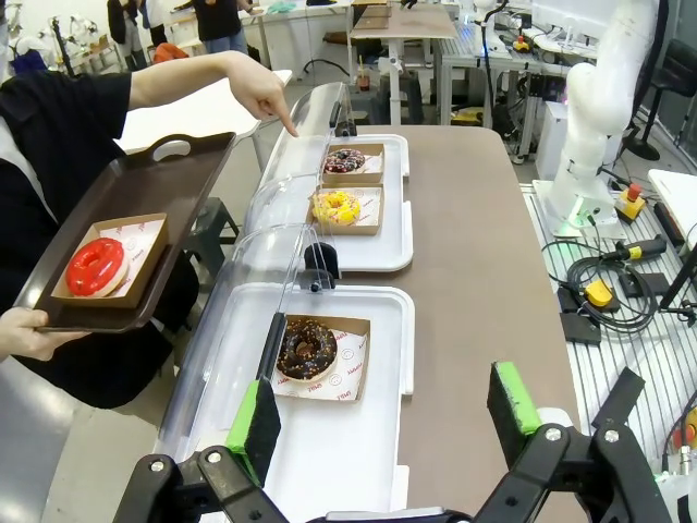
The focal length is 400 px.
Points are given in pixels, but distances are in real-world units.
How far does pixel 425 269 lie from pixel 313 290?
0.20 m

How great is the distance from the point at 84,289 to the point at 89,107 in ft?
1.12

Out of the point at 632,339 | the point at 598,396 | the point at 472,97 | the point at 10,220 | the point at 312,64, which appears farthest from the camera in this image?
the point at 312,64

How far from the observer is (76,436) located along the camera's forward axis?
1.37m

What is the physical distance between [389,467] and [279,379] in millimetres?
194

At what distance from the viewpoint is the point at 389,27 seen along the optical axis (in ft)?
6.22

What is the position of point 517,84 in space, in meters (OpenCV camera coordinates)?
(1.093, -1.162, 2.181)

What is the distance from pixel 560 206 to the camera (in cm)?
90.9

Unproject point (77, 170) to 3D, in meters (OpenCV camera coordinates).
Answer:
(-0.425, -0.151, 0.509)

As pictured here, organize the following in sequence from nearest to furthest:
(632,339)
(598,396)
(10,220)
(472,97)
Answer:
(10,220), (598,396), (632,339), (472,97)

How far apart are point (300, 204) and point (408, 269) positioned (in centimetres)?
21.7

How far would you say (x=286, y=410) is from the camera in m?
0.51

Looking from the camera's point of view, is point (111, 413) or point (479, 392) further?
point (111, 413)

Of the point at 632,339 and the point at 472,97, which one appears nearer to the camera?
the point at 632,339

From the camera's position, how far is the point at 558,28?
1950mm

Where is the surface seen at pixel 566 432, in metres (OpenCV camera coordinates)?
(0.062, 0.047, 0.092)

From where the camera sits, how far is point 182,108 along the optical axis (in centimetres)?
132.3

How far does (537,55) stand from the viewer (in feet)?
6.36

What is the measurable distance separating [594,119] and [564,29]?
190.2 centimetres

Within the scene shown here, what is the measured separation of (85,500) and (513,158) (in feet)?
9.96

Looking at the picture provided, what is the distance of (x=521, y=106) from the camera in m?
2.26

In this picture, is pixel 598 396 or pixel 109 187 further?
pixel 598 396

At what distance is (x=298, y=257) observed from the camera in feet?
1.99
